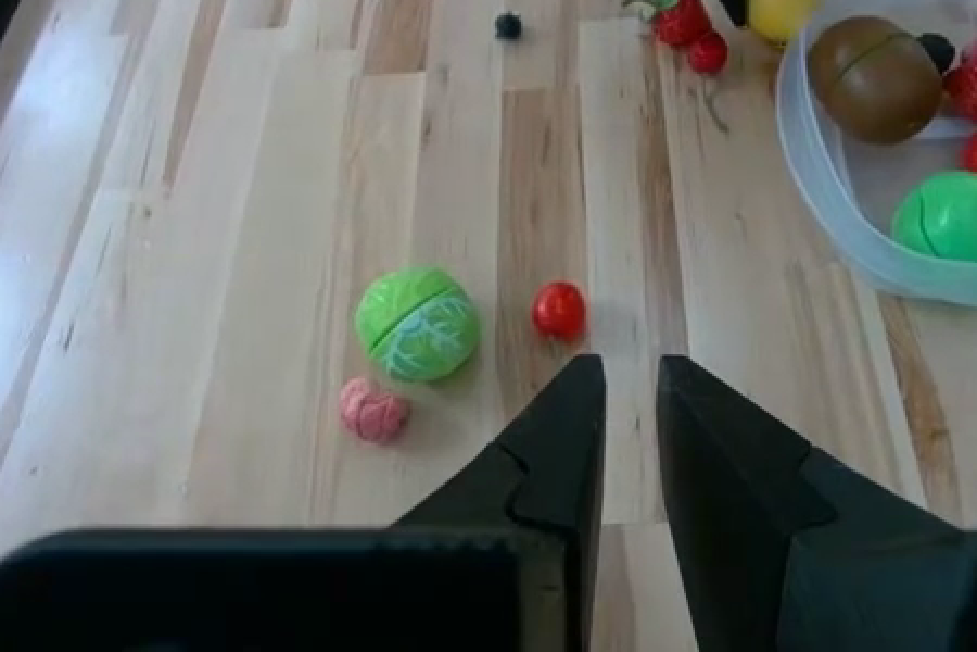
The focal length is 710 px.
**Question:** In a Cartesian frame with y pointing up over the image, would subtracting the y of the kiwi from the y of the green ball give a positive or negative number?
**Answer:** negative

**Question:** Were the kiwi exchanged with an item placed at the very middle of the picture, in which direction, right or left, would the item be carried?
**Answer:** right

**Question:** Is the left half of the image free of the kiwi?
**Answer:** yes

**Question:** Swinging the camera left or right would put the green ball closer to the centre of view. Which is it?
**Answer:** right

